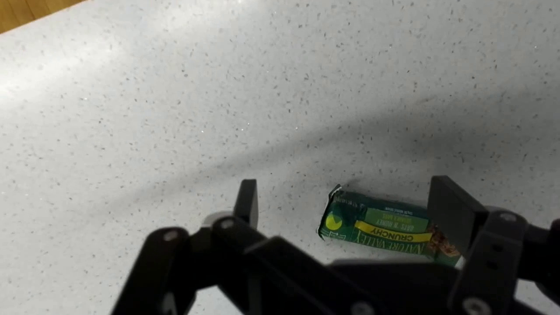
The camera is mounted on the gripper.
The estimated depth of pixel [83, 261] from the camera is 31.2 centimeters.
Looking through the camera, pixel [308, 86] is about 26.3 centimeters away.
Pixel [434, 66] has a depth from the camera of 25.6 centimeters.
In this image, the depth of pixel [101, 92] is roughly 27.0 centimeters.
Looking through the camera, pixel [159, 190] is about 29.0 centimeters away.
